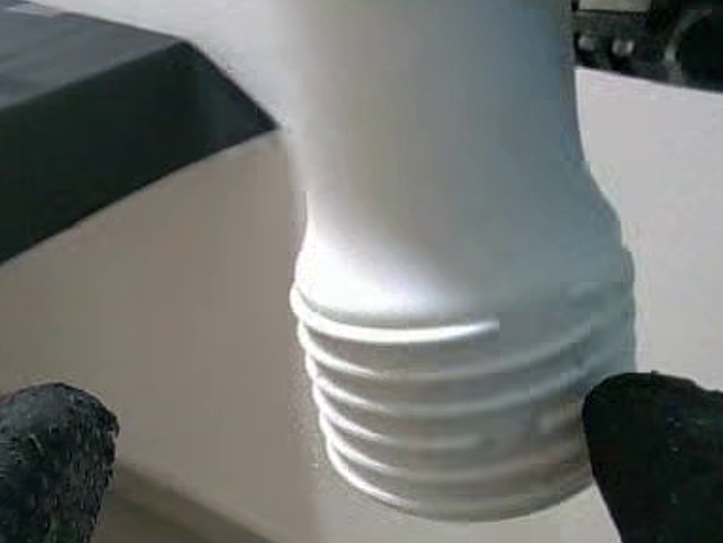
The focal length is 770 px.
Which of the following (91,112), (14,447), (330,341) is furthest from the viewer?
(91,112)

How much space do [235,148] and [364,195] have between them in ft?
2.189

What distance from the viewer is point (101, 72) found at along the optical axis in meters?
0.583

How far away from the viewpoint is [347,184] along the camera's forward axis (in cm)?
10.5

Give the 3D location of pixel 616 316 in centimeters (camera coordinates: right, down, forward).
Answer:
(3.3, 0.6, 10.3)

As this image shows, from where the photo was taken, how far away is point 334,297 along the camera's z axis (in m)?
0.098

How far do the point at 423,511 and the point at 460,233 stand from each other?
1.62 inches

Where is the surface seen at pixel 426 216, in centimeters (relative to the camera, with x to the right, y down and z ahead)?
(0.8, -0.7, 10.4)

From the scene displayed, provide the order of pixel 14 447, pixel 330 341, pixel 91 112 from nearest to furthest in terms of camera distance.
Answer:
pixel 14 447
pixel 330 341
pixel 91 112

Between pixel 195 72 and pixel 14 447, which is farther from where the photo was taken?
pixel 195 72

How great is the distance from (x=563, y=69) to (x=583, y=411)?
0.148 feet

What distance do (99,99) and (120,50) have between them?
6.6 centimetres

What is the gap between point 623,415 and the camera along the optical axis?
0.309 feet

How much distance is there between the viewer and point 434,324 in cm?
9.7

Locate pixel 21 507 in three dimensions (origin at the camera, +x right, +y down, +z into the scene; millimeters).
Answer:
(-31, 22, 68)

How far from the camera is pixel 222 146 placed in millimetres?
699

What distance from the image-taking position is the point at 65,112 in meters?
0.550

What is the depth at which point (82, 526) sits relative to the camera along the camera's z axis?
8.4 centimetres

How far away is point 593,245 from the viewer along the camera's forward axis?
11.0 centimetres

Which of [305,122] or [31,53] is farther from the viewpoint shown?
[31,53]

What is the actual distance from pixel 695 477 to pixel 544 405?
23 millimetres
